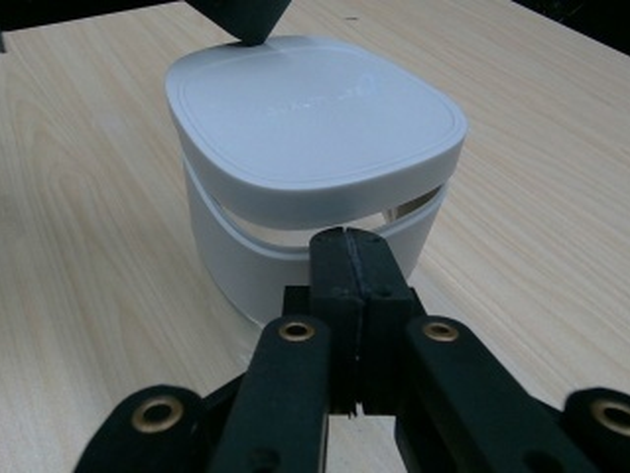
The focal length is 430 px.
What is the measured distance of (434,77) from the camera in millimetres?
374

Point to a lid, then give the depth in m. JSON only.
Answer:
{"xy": [314, 109], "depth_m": 0.124}

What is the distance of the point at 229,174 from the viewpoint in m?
0.103

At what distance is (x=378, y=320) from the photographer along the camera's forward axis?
0.250 ft

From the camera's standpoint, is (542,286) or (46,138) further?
(46,138)

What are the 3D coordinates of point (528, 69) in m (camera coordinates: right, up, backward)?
(0.199, 0.156, -0.402)

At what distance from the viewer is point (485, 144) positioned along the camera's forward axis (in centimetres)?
31.8

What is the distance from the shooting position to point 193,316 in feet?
0.670

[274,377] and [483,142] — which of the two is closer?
[274,377]

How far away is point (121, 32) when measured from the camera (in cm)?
37.2

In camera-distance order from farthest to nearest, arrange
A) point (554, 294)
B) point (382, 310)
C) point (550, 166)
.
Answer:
point (550, 166) > point (554, 294) > point (382, 310)

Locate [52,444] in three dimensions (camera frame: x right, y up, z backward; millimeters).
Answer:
(-102, -81, -163)

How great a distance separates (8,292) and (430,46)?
0.395 meters

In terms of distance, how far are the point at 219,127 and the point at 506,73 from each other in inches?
14.24

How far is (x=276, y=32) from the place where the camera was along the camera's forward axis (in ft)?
1.321

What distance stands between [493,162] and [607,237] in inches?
3.36

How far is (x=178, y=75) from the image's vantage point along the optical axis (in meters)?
0.131

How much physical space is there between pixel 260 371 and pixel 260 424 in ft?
0.033
